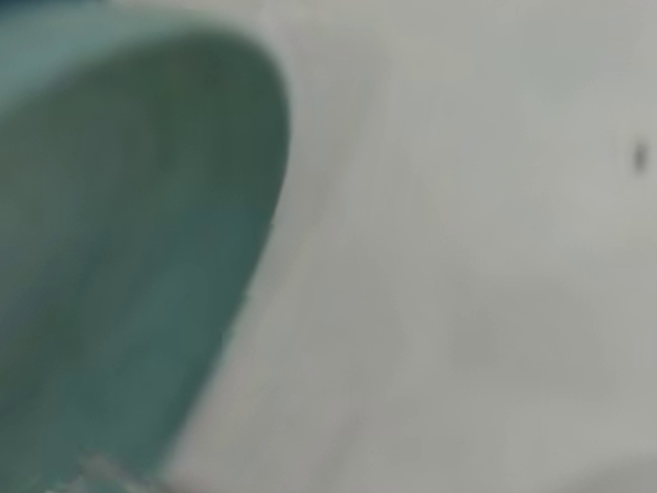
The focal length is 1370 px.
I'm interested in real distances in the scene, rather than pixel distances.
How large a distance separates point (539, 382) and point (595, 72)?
0.10 m

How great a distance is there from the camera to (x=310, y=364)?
0.36m

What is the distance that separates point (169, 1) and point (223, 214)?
0.426 feet

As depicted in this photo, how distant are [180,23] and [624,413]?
191 mm

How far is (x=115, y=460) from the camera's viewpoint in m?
0.31

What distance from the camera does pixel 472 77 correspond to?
39.0 centimetres

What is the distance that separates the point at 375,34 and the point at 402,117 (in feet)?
0.09

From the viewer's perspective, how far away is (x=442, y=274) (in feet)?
1.21

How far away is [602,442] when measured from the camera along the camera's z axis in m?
0.36

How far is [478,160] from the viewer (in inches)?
15.03

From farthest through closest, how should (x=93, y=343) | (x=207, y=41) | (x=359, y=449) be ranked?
(x=359, y=449)
(x=93, y=343)
(x=207, y=41)

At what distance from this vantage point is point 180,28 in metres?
0.22

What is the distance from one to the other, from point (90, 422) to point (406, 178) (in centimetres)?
12.1

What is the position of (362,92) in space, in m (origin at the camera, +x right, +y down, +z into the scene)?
(0.009, -0.042, 0.385)

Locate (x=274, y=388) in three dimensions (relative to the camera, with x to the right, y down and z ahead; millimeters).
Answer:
(-14, 37, 354)

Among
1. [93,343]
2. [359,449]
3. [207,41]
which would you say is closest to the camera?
[207,41]

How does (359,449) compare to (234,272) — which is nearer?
(234,272)

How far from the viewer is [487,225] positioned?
14.77 inches

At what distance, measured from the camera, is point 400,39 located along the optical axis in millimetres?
392

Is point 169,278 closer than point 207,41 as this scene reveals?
No

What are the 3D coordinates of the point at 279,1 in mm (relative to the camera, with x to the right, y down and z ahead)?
(-13, -68, 392)

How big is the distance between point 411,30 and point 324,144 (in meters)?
0.04

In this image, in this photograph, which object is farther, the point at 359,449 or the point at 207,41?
the point at 359,449
